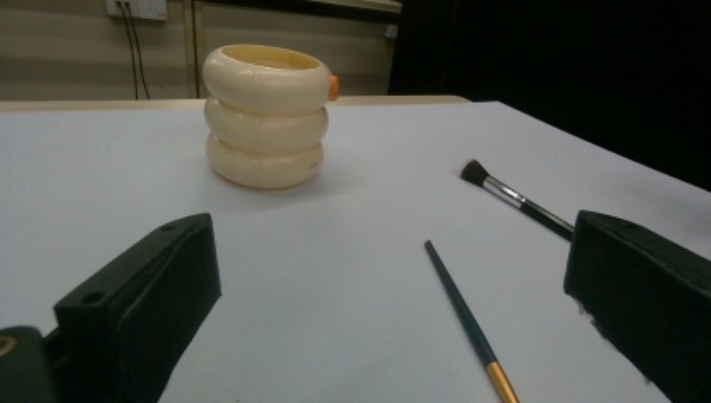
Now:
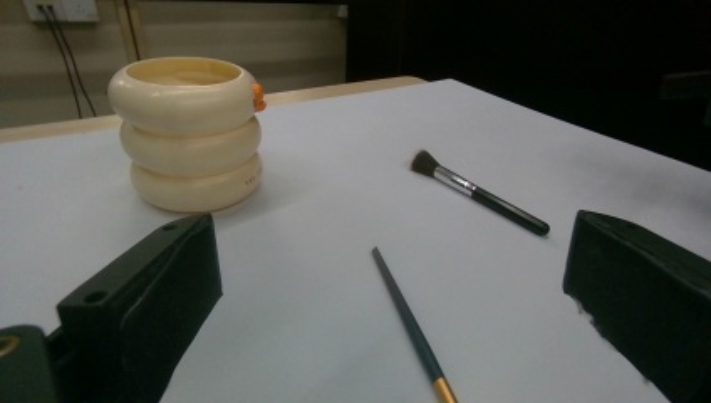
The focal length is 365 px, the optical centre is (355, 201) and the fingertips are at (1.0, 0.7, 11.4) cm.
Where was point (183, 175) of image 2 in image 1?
[257, 151]
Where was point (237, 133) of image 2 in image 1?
[309, 118]
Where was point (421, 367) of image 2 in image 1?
[473, 351]
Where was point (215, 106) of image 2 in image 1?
[295, 89]
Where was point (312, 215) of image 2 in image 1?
[367, 205]
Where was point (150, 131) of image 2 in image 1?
[234, 106]
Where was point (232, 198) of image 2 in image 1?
[295, 180]
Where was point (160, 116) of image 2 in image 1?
[246, 92]
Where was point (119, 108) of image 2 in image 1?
[211, 82]
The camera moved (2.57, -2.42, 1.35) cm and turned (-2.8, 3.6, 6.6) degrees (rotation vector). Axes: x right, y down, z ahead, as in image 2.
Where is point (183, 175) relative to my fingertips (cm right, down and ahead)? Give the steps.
Same point in image 1: (257, 151)
Lens distortion: small
Corrected for the turn = (257, 151) rotated by (2.8, -3.6, -6.6) degrees = (225, 145)
Parallax in x = 225 − 183 = 42 px
Pixels from centre = 225 − 355 = -130 px
Depth = (focal length × move right − pixels from centre × move ahead) / parallax = (365 × 2.57 − (-130) × 1.35) / 42 = (938.05 − (-175.5)) / 42 = 1113.55 / 42 = 26.5 cm
Right of the camera = (x − centre x) × depth / focal length = (183 − 355) × 26.5 / 365 = -12.5 cm
Down from the camera = (y − centre y) × depth / focal length = (175 − 201) × 26.5 / 365 = -1.9 cm
From the fingertips = (right, down, depth) − fingertips = (-12.5, -1.9, 26.5) − (1.0, 0.7, 11.4) = (-13.5, -2.6, 15.1) cm
Between the fingers? no
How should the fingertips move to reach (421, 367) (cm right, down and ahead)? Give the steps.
Same point in image 1: (473, 351)
Lens distortion: small
Corrected for the turn = (473, 351) rotated by (2.8, -3.6, -6.6) degrees = (461, 315)
Parallax in y = 315 − 367 = -52 px
Pixels from centre = 315 − 201 = 114 px
Depth = (focal length × move down − pixels from centre × move ahead) / parallax = (365 × (-2.42) − 114 × 1.35) / (-52) = (-883.3 − 153.9) / (-52) = -1037.2 / (-52) = 19.9 cm
Right of the camera = (x − centre x) × depth / focal length = (421 − 355) × 19.9 / 365 = 3.6 cm
Down from the camera = (y − centre y) × depth / focal length = (367 − 201) × 19.9 / 365 = 9.1 cm
From the fingertips = (right, down, depth) − fingertips = (3.6, 9.1, 19.9) − (1.0, 0.7, 11.4) = (2.6, 8.4, 8.5) cm
Between the fingers? no
